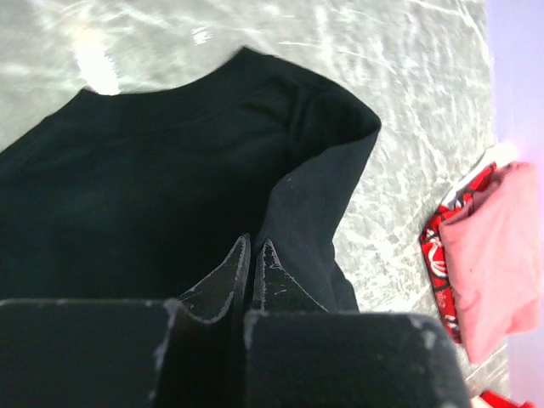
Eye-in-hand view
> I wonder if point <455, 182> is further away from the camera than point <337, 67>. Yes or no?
yes
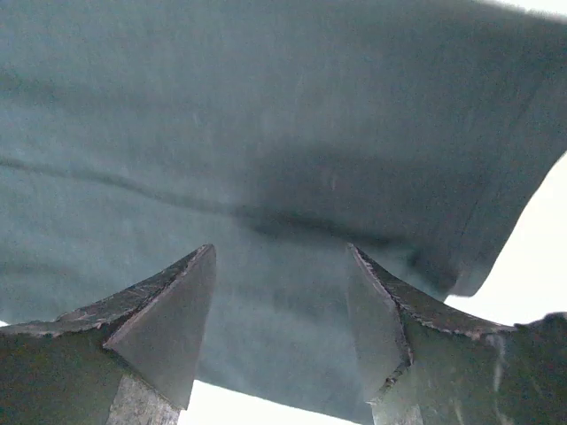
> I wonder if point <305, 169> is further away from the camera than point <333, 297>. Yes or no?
no
